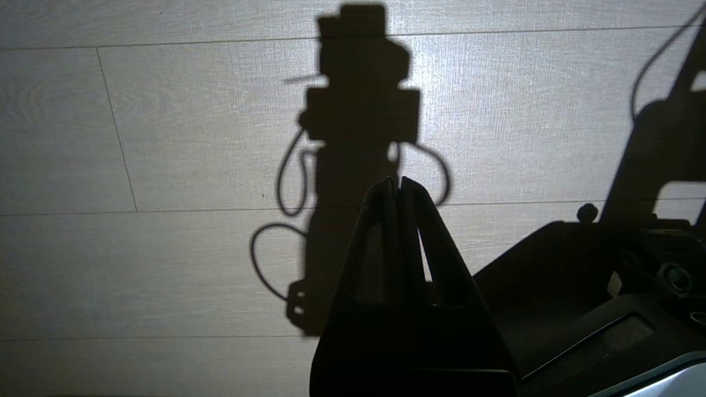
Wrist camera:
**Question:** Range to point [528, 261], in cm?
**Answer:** approx. 50 centimeters

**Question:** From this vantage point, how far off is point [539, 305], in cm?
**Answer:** approx. 51 centimeters

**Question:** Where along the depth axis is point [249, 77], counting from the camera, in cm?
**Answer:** approx. 44 centimeters

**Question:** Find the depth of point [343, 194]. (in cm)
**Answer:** approx. 48 centimeters

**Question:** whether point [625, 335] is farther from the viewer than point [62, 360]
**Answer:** no

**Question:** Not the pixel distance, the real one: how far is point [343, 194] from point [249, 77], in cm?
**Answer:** approx. 17 centimeters

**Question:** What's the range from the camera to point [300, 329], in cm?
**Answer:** approx. 55 centimeters

